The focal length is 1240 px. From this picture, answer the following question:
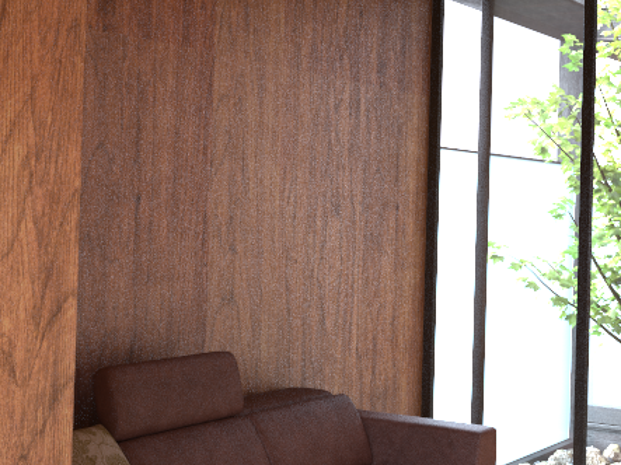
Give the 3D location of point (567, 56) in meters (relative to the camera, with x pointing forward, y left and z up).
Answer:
(5.36, -1.11, 0.76)

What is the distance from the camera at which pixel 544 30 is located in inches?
213

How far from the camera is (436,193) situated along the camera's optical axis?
5.67m

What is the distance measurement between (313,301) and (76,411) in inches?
53.8

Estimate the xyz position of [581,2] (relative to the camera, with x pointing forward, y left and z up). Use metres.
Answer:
(5.32, -1.16, 0.99)

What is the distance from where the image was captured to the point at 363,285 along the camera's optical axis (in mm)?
5218

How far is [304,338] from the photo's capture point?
4.83 metres

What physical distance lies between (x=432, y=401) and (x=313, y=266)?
1.18 m

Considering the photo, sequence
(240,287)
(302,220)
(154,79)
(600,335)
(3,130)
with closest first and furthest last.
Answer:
(3,130) → (154,79) → (240,287) → (302,220) → (600,335)

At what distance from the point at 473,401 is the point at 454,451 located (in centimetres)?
124

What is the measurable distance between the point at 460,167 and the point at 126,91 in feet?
7.07

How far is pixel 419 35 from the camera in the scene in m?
5.58

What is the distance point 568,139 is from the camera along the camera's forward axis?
5.35 meters

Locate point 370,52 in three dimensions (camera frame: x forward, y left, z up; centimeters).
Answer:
(520, -25, 76)

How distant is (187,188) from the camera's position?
4161 millimetres

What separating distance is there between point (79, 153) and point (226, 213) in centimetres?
189

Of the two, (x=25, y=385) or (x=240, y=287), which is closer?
(x=25, y=385)

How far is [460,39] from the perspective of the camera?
5619 millimetres

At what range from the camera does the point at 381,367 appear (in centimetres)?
538

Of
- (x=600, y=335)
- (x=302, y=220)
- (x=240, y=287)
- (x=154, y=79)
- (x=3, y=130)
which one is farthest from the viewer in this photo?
(x=600, y=335)

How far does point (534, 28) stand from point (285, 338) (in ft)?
6.02

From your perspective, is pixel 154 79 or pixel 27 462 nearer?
pixel 27 462

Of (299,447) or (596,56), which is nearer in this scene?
(299,447)
